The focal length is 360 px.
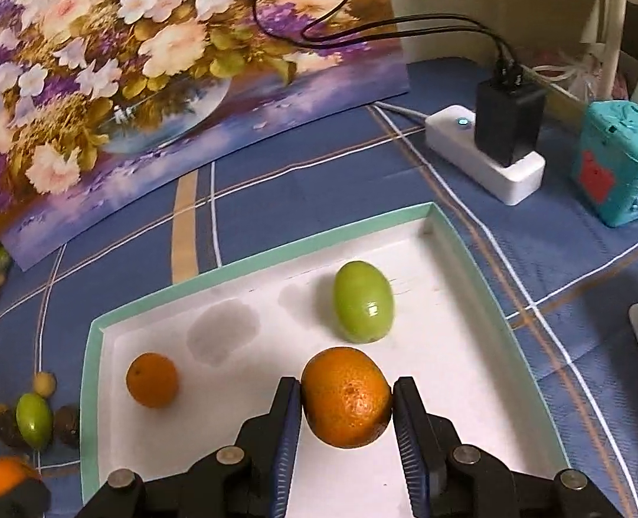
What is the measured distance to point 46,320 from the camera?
0.320 metres

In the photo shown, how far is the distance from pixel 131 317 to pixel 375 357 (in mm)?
193

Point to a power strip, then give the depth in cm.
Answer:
(514, 180), 24.8 cm

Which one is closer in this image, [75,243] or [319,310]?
[319,310]

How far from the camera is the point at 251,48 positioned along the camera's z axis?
333mm

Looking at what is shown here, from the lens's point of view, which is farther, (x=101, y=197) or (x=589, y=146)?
(x=101, y=197)

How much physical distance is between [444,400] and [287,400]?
0.411 feet

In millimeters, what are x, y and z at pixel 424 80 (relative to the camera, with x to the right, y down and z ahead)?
(131, -235, 417)

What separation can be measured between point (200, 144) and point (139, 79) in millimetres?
108

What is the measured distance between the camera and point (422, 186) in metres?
0.298

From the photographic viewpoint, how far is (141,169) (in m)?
0.380

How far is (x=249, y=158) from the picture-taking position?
38.1 centimetres

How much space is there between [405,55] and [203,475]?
0.535 meters

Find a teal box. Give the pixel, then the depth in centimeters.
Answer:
[625, 160], 18.3 centimeters

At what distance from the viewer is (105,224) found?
1.286 ft

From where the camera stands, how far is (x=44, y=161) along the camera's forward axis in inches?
13.17

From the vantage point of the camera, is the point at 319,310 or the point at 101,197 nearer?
the point at 319,310

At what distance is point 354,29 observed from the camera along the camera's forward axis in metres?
0.339

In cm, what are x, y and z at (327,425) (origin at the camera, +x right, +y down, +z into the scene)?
(0.2, 5.2, 10.5)
